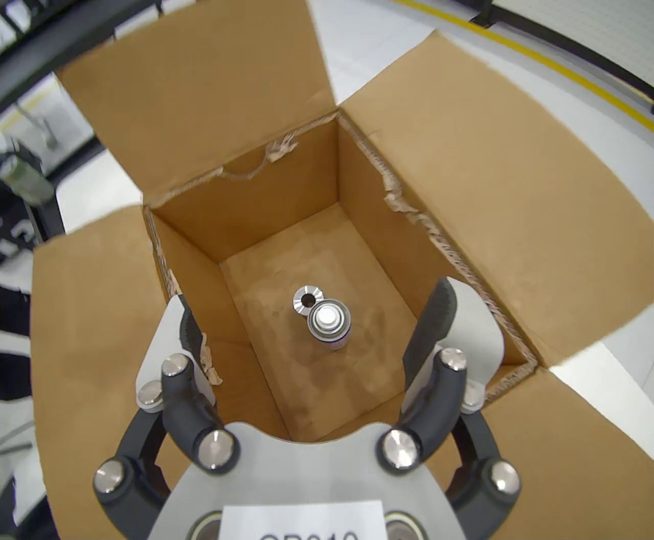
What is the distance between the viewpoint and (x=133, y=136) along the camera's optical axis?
219 mm

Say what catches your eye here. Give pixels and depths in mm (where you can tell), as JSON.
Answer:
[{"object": "small silver cap", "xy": [307, 300]}, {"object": "spray can", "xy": [327, 320], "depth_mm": 238}, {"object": "open cardboard box", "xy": [214, 92], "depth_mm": 219}, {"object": "white label", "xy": [303, 518], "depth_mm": 51}]

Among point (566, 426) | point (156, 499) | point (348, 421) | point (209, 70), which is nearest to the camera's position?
point (156, 499)

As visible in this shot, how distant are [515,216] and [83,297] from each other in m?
0.366

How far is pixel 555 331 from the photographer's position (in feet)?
0.530

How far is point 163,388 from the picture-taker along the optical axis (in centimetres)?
7.8

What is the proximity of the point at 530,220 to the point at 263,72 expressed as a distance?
0.866ft

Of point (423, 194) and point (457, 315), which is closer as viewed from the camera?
point (457, 315)

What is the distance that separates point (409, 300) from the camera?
32.4 centimetres

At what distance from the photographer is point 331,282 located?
362 millimetres

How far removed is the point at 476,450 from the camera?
71mm

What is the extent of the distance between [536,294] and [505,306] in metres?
0.024

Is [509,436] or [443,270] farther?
[443,270]

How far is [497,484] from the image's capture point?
62mm

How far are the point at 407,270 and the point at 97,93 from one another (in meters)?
0.335

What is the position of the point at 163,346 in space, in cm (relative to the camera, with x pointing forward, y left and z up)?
(9.1, 5.5, -2.7)

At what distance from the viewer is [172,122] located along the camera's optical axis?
22.3cm

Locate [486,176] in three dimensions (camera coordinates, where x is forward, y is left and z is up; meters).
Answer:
(0.195, -0.144, 0.081)
